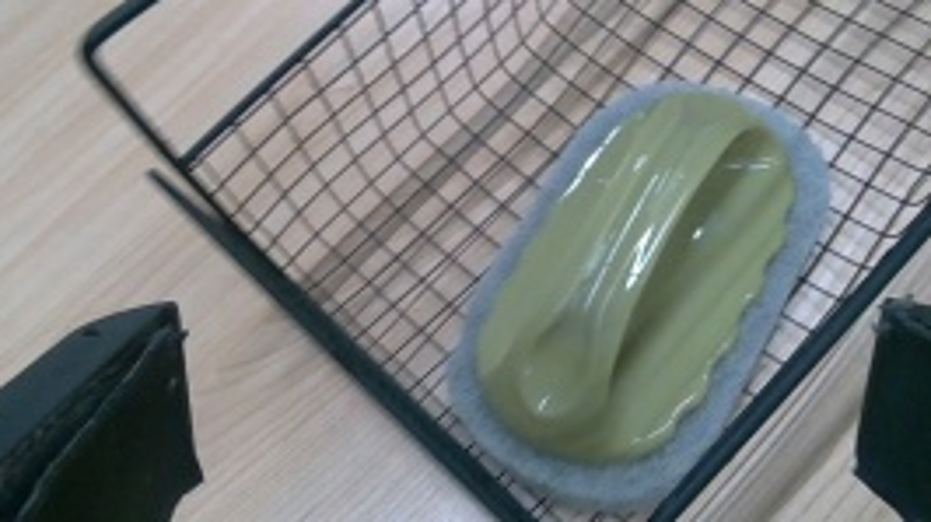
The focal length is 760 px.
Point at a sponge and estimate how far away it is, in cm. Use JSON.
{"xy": [607, 471], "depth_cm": 19.8}
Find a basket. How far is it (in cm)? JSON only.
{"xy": [890, 1], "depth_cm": 26.8}
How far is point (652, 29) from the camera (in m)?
0.283
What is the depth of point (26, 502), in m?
0.061
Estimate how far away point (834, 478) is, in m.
0.210
